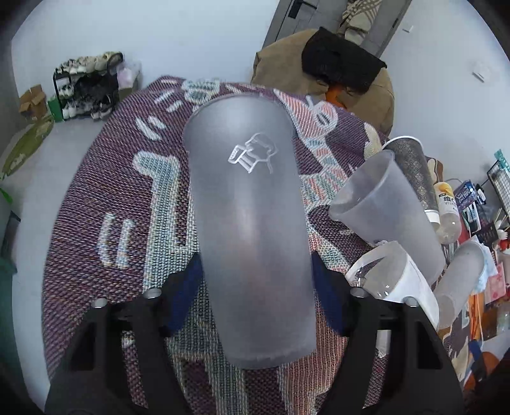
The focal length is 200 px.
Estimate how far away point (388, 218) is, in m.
0.135
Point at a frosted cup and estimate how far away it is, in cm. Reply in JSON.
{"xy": [248, 223], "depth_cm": 9.7}
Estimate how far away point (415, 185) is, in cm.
19.6
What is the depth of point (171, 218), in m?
0.143
